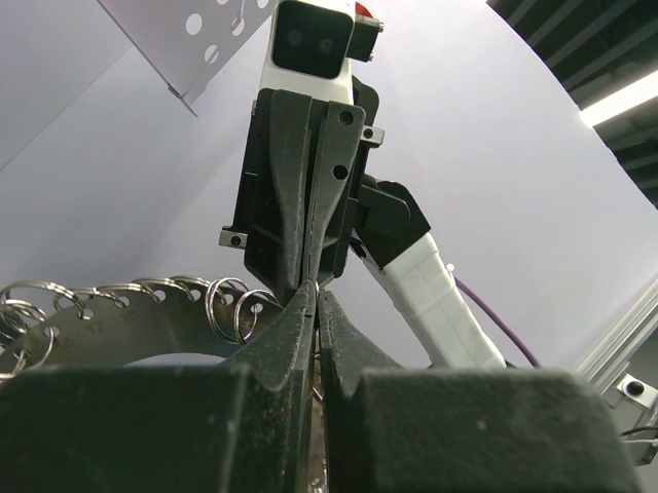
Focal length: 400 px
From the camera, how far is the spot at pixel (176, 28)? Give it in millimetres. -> The depth is 375 mm.
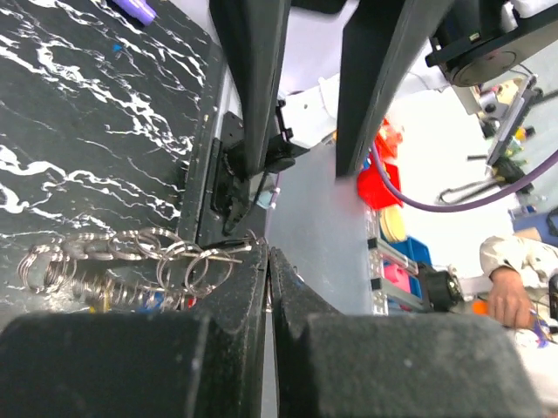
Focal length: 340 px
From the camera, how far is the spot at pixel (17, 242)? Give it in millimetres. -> The depth is 318 mm.
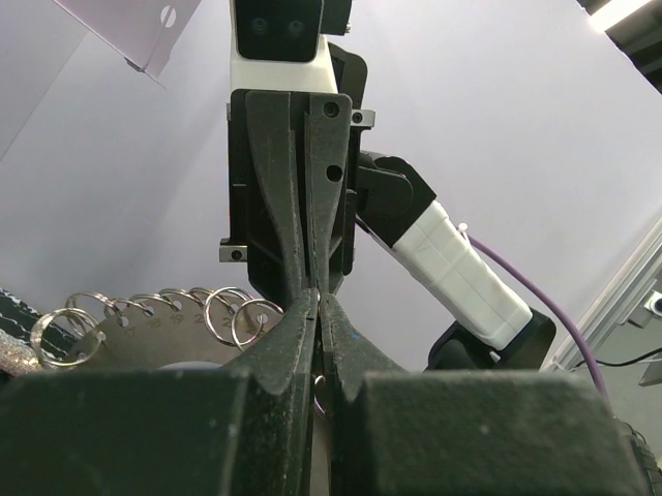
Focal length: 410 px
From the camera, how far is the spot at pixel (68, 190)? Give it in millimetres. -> The depth is 725 mm.
